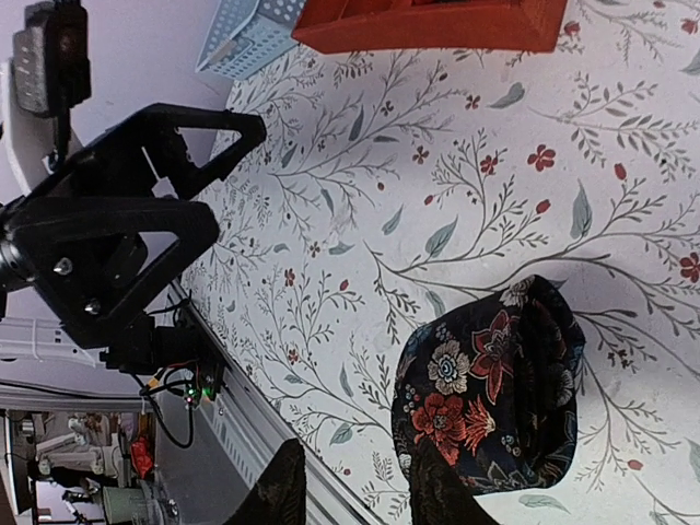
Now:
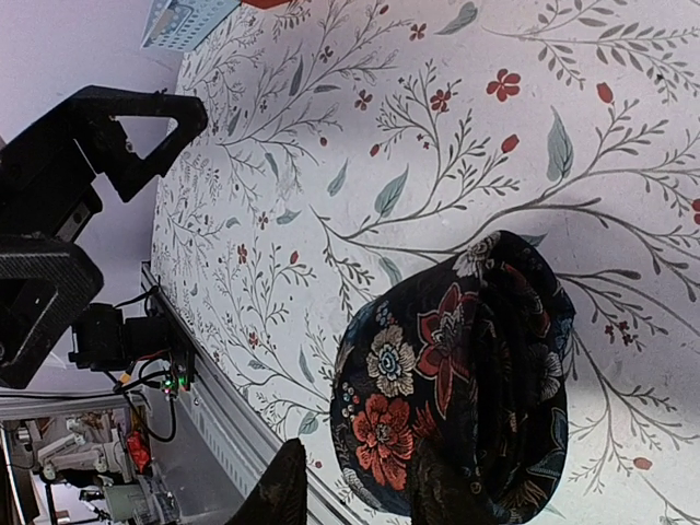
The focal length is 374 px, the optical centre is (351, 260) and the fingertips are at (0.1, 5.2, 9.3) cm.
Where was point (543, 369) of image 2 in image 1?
[559, 383]
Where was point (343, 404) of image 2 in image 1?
[405, 401]
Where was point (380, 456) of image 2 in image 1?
[436, 440]
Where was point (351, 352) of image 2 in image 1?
[413, 361]
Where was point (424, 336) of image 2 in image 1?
[478, 347]
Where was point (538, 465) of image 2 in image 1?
[554, 453]
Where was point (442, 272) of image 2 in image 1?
[490, 303]
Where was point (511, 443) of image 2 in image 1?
[533, 438]
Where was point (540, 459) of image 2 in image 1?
[556, 449]
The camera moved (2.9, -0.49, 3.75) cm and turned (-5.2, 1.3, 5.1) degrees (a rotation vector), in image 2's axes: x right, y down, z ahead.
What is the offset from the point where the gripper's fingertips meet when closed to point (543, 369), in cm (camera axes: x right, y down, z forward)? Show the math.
Match in image 1: (559, 383)
Lens distortion: too large to triangulate
Depth ≈ 11.4 cm
Right of the camera ≈ 6.6 cm
Down from the camera ≈ 3.8 cm
From the fingertips = (right, down, depth) - fingertips = (6.6, 3.8, 11.4) - (0.1, 5.2, 9.3) = (6.5, -1.4, 2.1) cm
Between the fingers? no
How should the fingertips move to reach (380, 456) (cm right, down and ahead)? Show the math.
Match in image 1: (436, 440)
Lens distortion: noticeable, but triangulation still works here
Corrected for the turn = (436, 440) rotated by (5.2, -1.3, -5.1) degrees = (438, 392)
Parallax in y = 392 - 456 = -64 px
Pixels from centre = 392 - 260 = 132 px
Depth = (focal length × move down - pixels from centre × move ahead) / parallax = (374 × (-0.49) - 132 × 3.75) / (-64) = (-183.26 - 495) / (-64) = -678.26 / (-64) = 10.6 cm
Right of the camera ≈ 0.9 cm
Down from the camera ≈ 6.2 cm
From the fingertips = (right, down, depth) - fingertips = (0.9, 6.2, 10.6) - (0.1, 5.2, 9.3) = (0.8, 1.0, 1.3) cm
Between the fingers? maybe
